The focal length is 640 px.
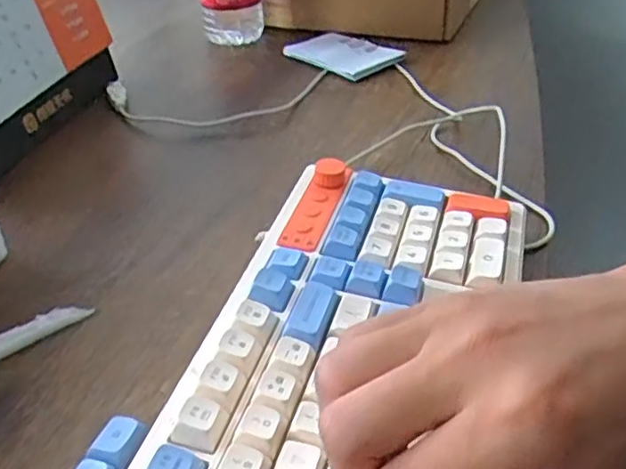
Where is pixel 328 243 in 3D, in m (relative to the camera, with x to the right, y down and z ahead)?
(0.008, 0.005, 0.338)

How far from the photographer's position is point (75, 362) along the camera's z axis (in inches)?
12.81

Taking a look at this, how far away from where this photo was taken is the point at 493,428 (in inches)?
6.39

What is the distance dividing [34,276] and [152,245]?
0.071 m

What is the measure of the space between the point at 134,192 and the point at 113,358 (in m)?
0.161

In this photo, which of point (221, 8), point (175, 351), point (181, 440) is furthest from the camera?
point (221, 8)

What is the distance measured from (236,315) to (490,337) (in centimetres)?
13.9

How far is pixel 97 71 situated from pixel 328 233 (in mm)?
356

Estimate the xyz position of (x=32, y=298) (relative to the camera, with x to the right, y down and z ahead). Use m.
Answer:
(-0.161, 0.037, 0.372)

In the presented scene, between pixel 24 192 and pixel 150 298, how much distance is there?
0.158 meters

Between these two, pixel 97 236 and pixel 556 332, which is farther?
pixel 97 236

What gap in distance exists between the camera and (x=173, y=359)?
327 mm

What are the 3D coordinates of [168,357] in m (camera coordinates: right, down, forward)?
(-0.074, 0.063, 0.328)

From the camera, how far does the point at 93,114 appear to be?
0.556 meters

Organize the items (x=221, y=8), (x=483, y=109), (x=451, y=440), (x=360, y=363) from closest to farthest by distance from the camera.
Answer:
1. (x=451, y=440)
2. (x=360, y=363)
3. (x=483, y=109)
4. (x=221, y=8)

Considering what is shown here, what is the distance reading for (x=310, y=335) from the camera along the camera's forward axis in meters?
0.284

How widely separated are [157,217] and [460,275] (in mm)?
211

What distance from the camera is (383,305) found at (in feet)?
1.025

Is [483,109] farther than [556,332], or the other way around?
[483,109]

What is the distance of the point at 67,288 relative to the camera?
1.231 ft

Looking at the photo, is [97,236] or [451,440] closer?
[451,440]

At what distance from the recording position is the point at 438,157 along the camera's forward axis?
1.588 feet

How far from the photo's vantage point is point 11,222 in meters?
0.427
